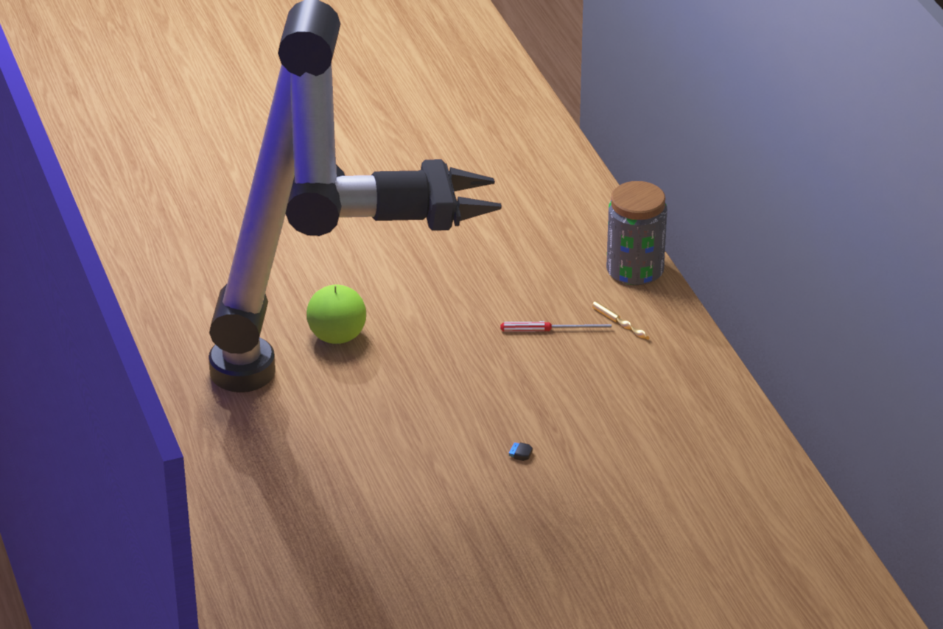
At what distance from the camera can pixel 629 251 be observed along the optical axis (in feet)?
12.192

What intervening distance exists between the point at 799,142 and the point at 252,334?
0.963 m

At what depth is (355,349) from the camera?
364.8 cm

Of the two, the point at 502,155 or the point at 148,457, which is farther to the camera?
the point at 502,155

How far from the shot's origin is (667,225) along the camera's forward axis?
15.244 feet

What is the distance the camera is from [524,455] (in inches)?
136.38

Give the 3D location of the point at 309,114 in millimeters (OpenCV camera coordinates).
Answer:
(-195, -240, 3279)

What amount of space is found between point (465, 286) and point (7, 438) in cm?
74.3

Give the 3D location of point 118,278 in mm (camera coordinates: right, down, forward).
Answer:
(-486, -50, 3772)

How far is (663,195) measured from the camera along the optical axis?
3706mm

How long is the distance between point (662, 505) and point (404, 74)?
1.037m

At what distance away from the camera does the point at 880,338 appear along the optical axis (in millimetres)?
3907

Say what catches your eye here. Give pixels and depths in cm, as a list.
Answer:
- plug (521, 451): 346.9 cm

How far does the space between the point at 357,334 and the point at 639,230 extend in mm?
406

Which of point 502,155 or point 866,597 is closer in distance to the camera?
point 866,597

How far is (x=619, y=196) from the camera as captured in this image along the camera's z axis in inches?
145.87

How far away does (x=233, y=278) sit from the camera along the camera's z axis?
11.451 feet
